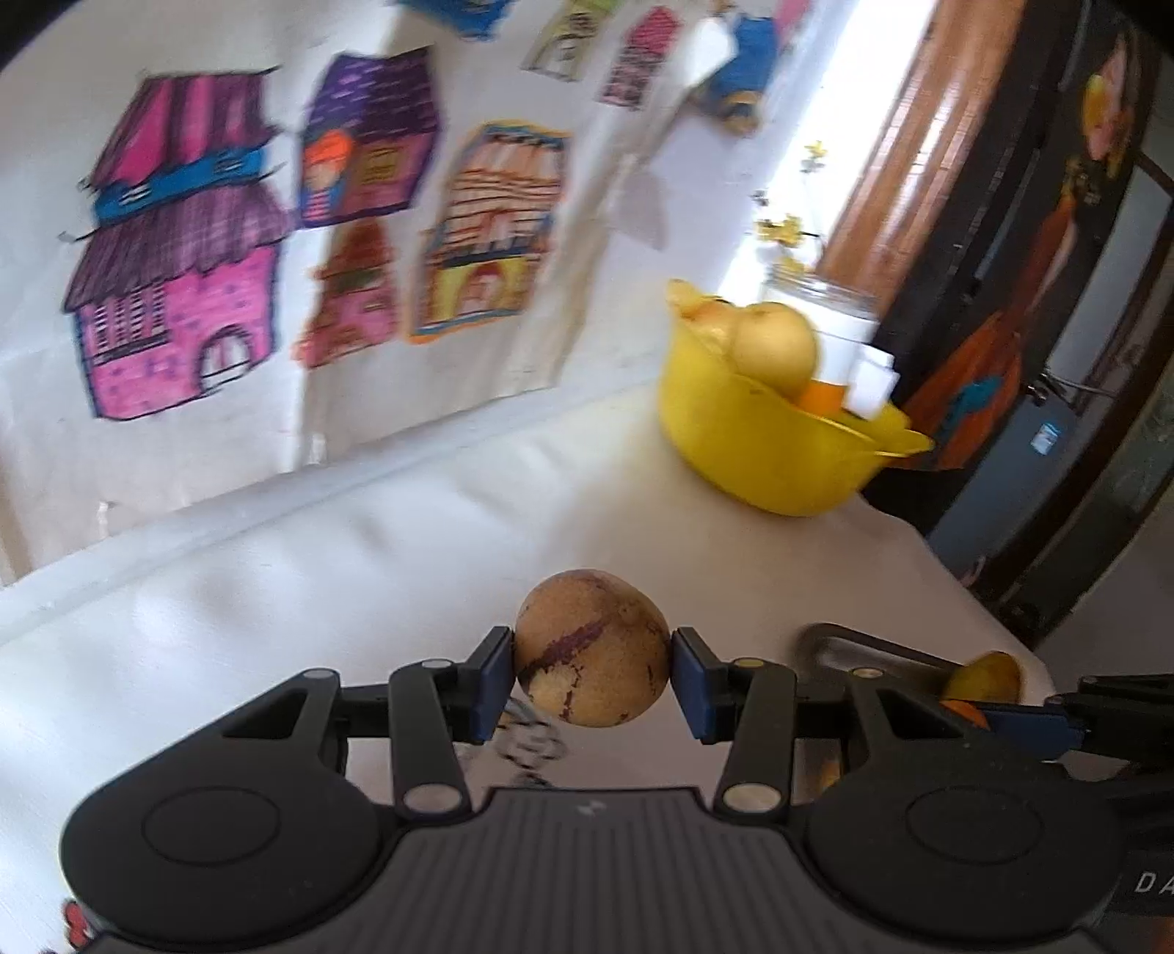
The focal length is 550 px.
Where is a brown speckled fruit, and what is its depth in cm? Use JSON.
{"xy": [588, 637], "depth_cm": 13.3}
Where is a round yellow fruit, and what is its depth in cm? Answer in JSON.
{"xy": [772, 349], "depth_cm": 27.7}
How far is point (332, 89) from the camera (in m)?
0.116
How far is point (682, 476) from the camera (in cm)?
37.6
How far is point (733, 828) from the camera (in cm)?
5.4
